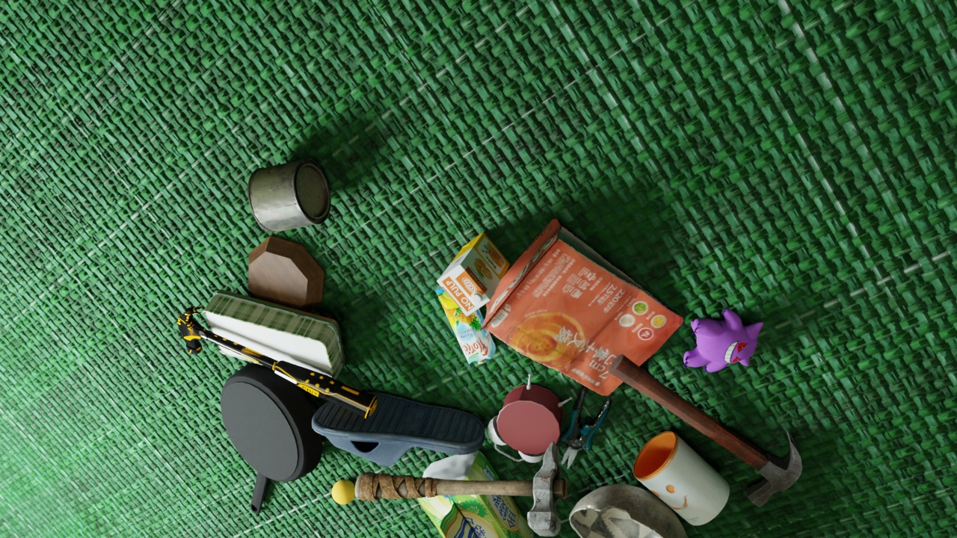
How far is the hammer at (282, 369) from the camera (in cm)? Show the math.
Edge pixels: (177, 320), (369, 416)
Physical span across the line of sight ~ 32.0 cm
Apparent span = sqrt((369 - 177)**2 + (416 - 320)**2) = 215 px
Focal length ~ 690 px
Depth = focal length * physical span / apparent span = 690 * 32.0 / 215 = 102.7 cm
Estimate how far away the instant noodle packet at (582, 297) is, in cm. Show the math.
Edge pixels: (515, 261), (645, 361)
Physical span across the line of sight ~ 21.7 cm
Apparent span = sqrt((645 - 515)**2 + (361 - 261)**2) = 164 px
Depth = focal length * physical span / apparent span = 690 * 21.7 / 164 = 91.3 cm
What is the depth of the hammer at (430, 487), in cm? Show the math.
Edge pixels: (356, 499), (559, 465)
Physical span across the line of sight ~ 29.3 cm
Apparent span = sqrt((559 - 356)**2 + (499 - 465)**2) = 206 px
Depth = focal length * physical span / apparent span = 690 * 29.3 / 206 = 98.1 cm
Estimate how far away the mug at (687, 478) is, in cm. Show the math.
Edge pixels: (644, 444), (720, 512)
Physical span across the line of sight ~ 14.1 cm
Apparent span = sqrt((720 - 644)**2 + (512 - 444)**2) = 102 px
Depth = focal length * physical span / apparent span = 690 * 14.1 / 102 = 95.4 cm
